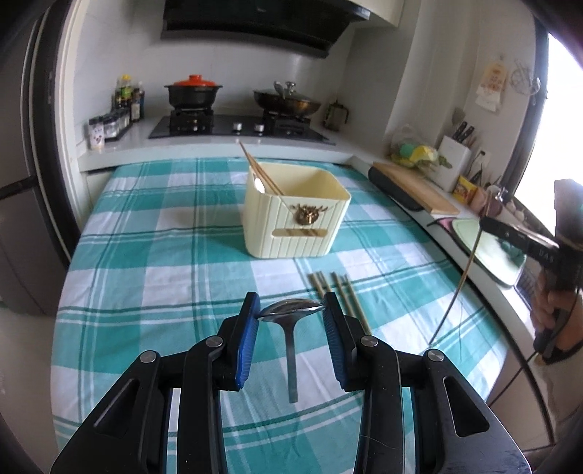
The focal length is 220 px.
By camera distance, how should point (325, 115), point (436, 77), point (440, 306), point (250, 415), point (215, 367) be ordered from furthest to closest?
point (325, 115), point (436, 77), point (440, 306), point (250, 415), point (215, 367)

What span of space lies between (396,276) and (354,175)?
1.664 feet

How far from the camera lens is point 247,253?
0.39m

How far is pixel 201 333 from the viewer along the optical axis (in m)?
0.26

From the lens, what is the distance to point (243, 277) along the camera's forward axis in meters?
0.35

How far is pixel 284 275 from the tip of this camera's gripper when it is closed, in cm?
24.5

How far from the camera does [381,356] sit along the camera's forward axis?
6.3cm

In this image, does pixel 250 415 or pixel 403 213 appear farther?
pixel 403 213

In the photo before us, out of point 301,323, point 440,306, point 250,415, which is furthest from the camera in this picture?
point 440,306

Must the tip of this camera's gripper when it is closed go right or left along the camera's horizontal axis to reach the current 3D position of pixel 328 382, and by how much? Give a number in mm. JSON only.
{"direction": "right", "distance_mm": 50}

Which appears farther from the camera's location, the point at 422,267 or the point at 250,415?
the point at 422,267

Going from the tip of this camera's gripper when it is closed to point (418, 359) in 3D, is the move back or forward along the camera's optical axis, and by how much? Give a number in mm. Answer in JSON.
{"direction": "back", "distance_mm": 67}

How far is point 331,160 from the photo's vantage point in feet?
2.79

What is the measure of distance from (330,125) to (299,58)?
0.47m

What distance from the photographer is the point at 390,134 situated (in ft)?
3.12

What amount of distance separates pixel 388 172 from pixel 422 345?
0.61m

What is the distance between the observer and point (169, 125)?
718mm

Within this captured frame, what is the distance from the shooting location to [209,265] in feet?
1.16

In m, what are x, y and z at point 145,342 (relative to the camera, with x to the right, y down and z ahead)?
(-0.186, 0.131, 0.226)

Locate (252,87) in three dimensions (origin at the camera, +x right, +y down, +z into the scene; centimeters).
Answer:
(-20.5, -84.5, 101.8)

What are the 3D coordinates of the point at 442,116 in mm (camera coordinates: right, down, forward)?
(746, -610, 781)

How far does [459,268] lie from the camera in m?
0.50

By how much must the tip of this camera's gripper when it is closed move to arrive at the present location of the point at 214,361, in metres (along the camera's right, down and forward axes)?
(-0.026, 0.007, -0.064)

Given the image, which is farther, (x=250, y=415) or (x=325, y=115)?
(x=325, y=115)

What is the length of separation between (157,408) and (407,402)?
32.6 cm

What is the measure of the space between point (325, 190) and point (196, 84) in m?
0.70

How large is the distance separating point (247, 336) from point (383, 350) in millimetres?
50
